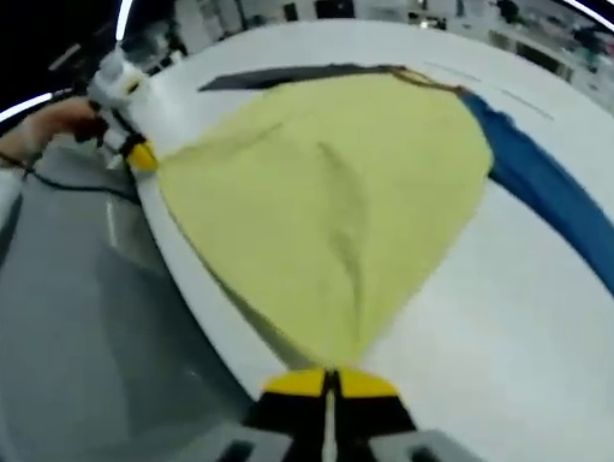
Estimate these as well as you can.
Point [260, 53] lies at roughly 65 cm from the camera.
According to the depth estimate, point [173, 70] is 99 cm from the camera.
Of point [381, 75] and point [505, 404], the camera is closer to point [505, 404].
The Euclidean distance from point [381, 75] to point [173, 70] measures 120 cm.
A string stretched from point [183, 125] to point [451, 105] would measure 44 cm.
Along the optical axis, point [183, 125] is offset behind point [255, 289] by 22 cm.
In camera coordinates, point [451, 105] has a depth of 27 cm.
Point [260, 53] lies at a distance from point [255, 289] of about 79 cm.
